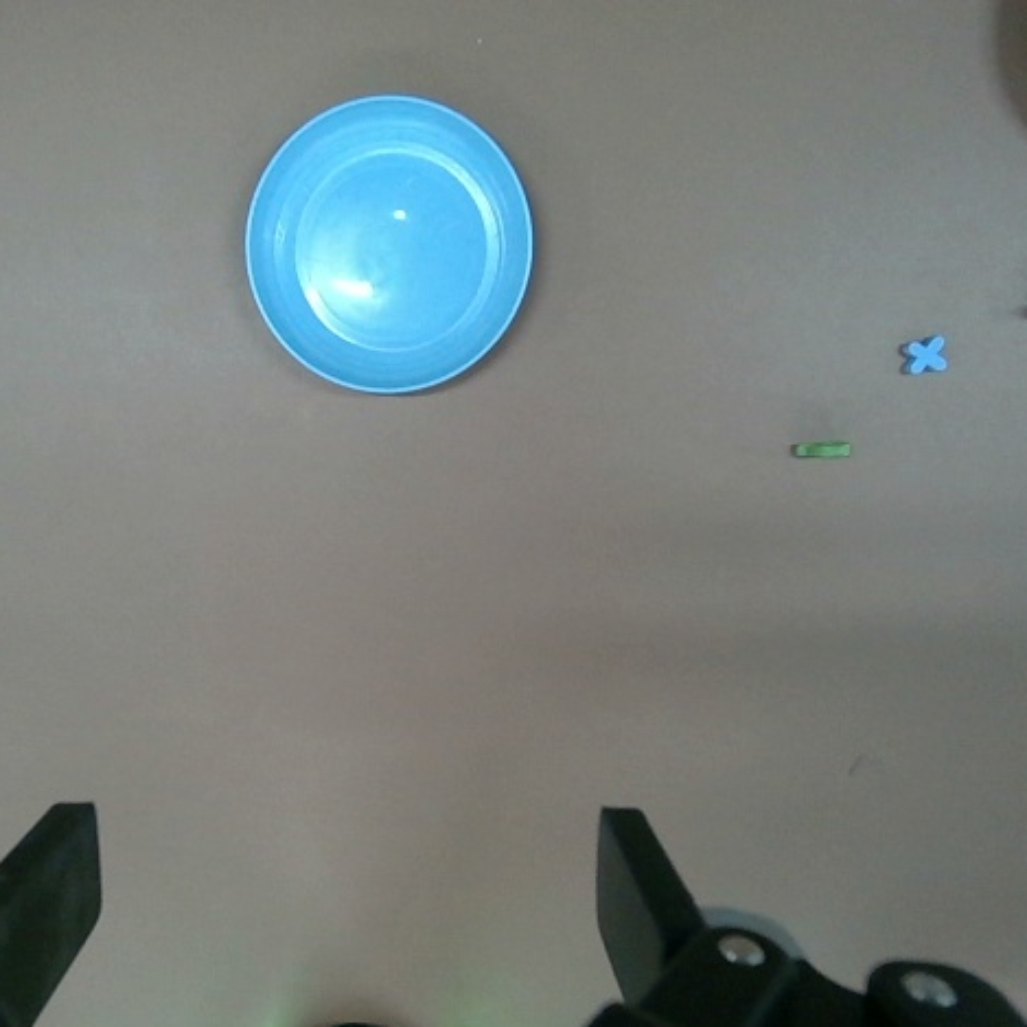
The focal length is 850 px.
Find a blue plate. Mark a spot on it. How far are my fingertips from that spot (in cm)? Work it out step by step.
Where the fingertips would meet: at (347, 855), depth ≈ 16.4 cm
Blue plate: at (390, 213), depth ≈ 60.2 cm
Ahead = object depth − fingertip depth = 60.2 − 16.4 = 43.8 cm
Right of the fingertips ≈ 0.3 cm
Down from the fingertips ≈ -29.1 cm
Distance = √(ahead² + right² + down²) = √(43.8² + 0.3² + (-29.1)²) = 52.6 cm
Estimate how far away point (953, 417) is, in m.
0.60
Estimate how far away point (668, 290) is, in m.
0.60
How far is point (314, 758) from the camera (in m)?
0.67
